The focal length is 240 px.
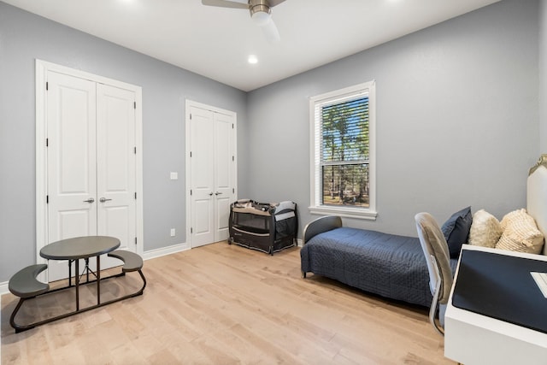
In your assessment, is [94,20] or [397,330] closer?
[397,330]

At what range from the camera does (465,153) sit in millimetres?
2660

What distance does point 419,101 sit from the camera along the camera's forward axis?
9.73 feet

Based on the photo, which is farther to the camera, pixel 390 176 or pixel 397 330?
pixel 390 176

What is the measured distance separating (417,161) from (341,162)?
3.44ft

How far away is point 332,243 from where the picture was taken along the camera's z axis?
2738mm

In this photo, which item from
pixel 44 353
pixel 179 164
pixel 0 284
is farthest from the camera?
pixel 179 164

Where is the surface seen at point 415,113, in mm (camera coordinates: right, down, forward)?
(1760, -856, 2988)

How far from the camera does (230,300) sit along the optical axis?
7.79ft

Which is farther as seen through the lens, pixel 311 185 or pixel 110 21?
pixel 311 185

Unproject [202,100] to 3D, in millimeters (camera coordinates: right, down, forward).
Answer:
(-1254, -1442, 4246)

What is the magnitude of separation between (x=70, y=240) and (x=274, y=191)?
299cm

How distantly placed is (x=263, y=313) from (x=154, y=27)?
3.39 metres

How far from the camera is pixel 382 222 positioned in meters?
3.25

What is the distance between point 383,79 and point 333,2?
1232 millimetres

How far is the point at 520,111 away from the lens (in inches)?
93.7

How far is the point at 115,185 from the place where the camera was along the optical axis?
3260mm

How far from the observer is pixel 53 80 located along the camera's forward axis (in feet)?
9.10

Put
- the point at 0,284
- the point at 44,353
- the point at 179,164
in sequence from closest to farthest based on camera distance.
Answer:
the point at 44,353 → the point at 0,284 → the point at 179,164

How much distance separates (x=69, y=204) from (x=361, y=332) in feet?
11.1

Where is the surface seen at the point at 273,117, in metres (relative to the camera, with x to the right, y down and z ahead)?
(0.01, -1.23, 4.56)

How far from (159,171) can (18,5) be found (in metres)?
2.25

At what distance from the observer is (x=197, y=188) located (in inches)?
165
